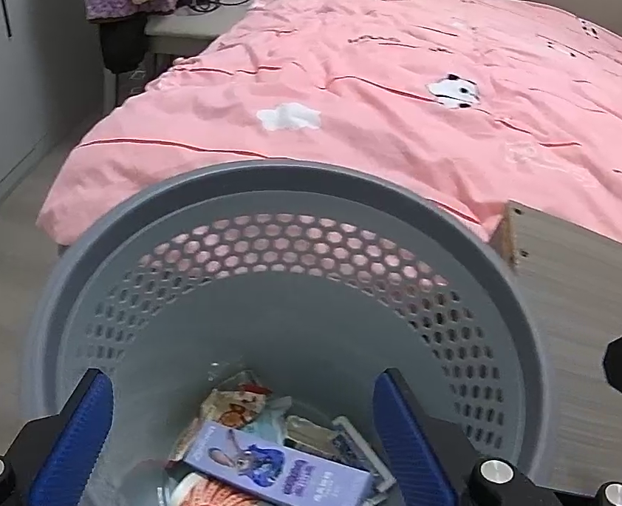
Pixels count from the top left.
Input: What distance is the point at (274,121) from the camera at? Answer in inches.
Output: around 20.4 inches
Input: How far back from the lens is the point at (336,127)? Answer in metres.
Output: around 0.512 metres
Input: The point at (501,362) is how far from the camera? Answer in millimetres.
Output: around 235 millimetres
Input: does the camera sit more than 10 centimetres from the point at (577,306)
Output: yes
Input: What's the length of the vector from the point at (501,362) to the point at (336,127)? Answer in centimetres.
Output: around 35.2 centimetres
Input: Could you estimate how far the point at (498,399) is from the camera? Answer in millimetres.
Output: around 229 millimetres
